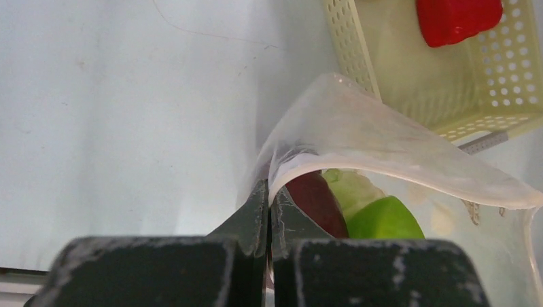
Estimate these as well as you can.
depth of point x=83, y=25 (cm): 31
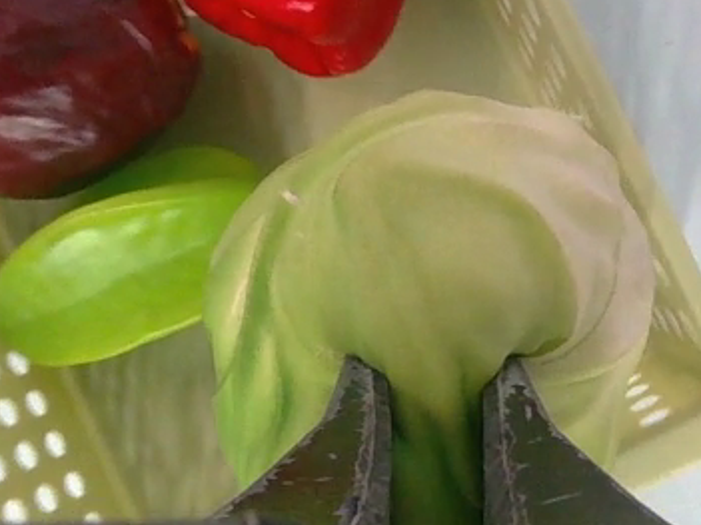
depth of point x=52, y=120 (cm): 25
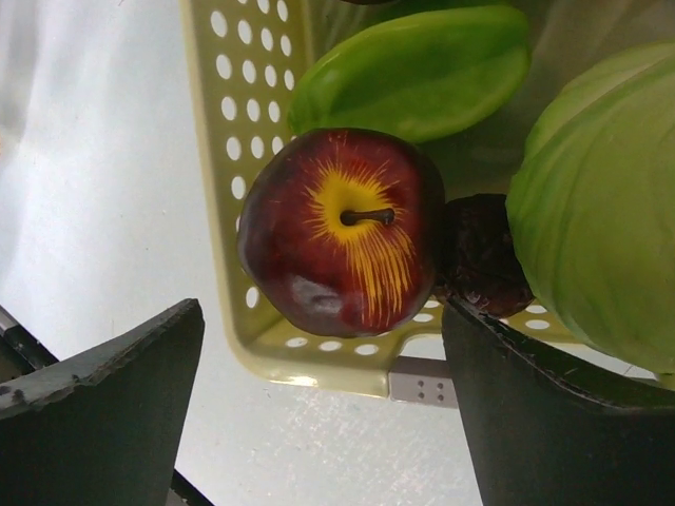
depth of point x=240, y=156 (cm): 18
